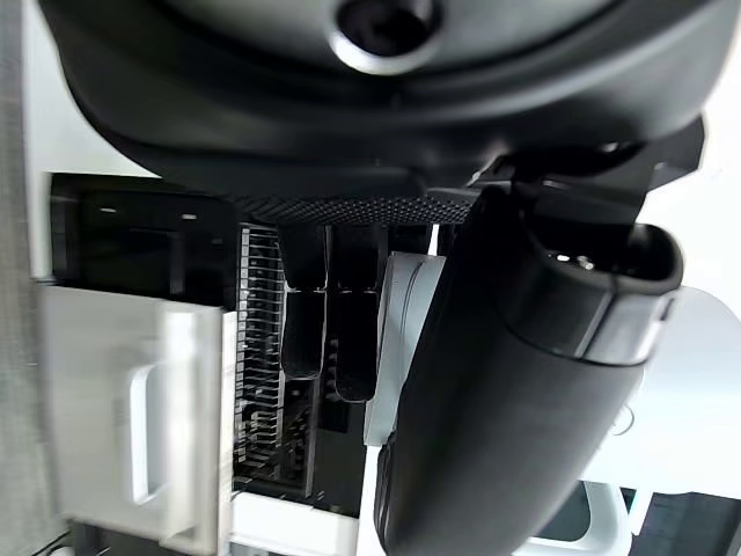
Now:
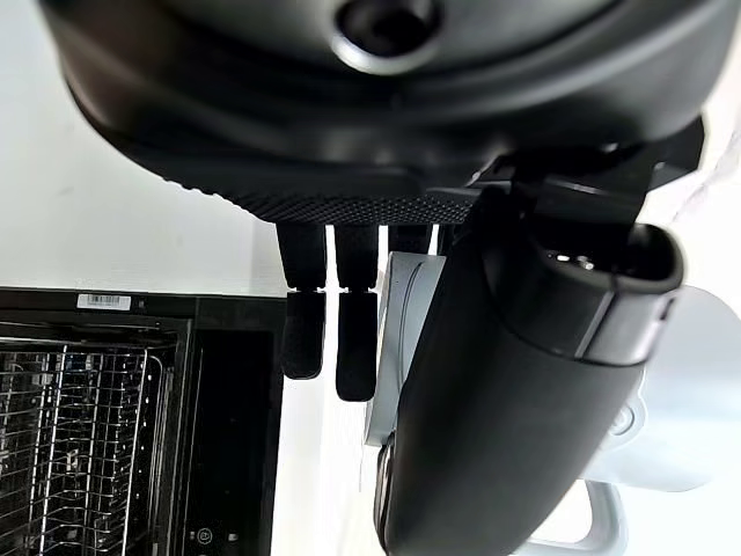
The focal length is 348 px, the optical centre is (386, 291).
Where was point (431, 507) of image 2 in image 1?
on the gripper
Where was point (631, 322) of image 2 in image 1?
on the gripper
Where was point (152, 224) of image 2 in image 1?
hidden
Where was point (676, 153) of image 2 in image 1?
on the gripper
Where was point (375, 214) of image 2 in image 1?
on the gripper
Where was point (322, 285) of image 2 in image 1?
on the gripper
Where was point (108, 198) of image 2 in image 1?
hidden
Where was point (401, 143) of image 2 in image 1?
on the gripper
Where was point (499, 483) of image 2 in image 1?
on the gripper
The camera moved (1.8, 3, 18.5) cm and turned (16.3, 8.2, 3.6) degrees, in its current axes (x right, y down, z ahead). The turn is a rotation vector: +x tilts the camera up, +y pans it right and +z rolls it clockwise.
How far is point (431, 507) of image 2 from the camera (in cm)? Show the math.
Same point in image 1: it moves with the camera, so can't triangulate
Depth by eye ≈ 8.5 cm
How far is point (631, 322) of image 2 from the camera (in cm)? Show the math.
Same point in image 1: it moves with the camera, so can't triangulate
Depth by eye ≈ 5.3 cm
